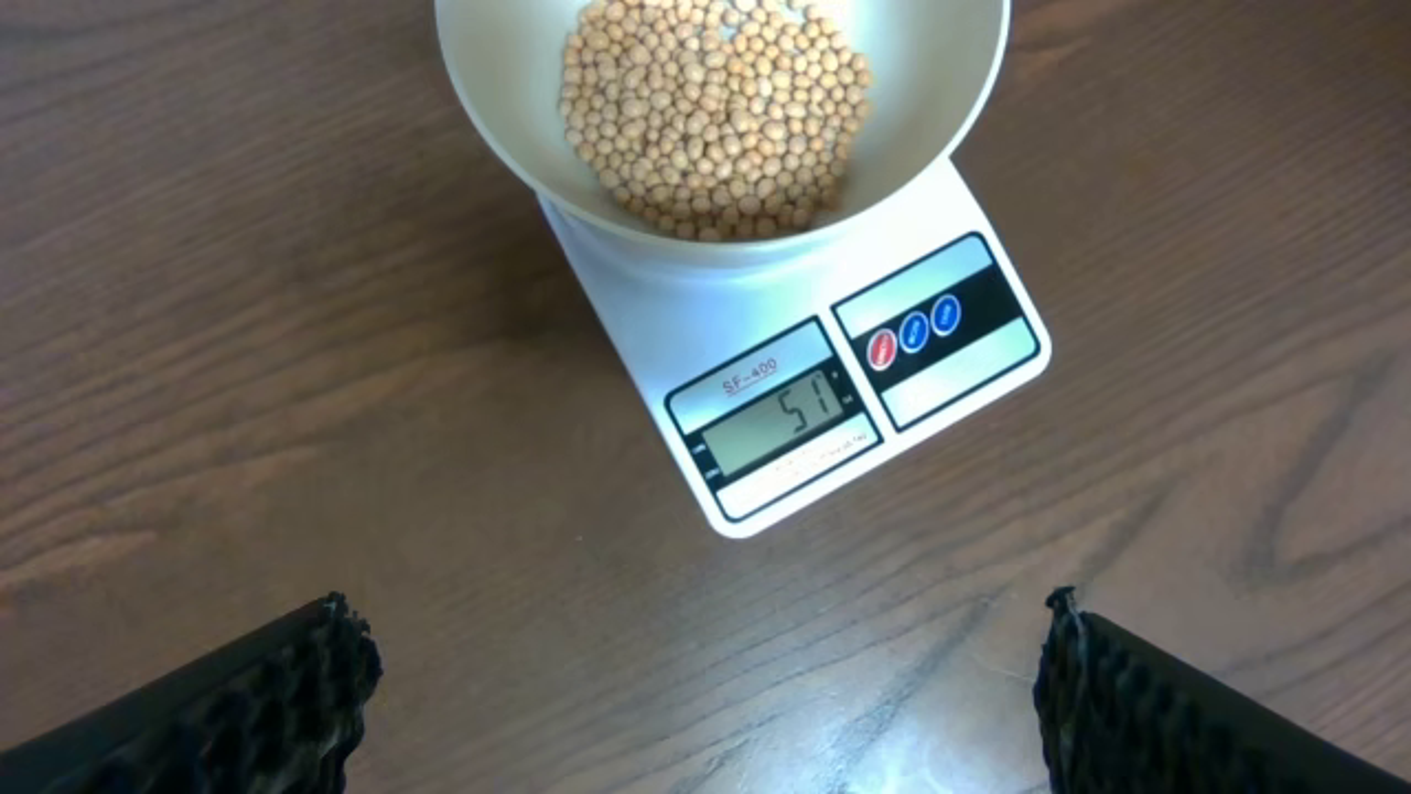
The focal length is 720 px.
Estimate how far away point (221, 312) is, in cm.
29.6
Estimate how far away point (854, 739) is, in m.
0.270
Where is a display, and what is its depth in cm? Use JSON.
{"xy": [801, 406], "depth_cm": 27.2}
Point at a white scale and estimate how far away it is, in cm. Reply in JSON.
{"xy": [805, 362], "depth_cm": 27.3}
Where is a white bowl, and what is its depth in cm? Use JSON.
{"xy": [929, 43], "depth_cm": 23.6}
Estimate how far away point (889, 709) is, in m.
0.271
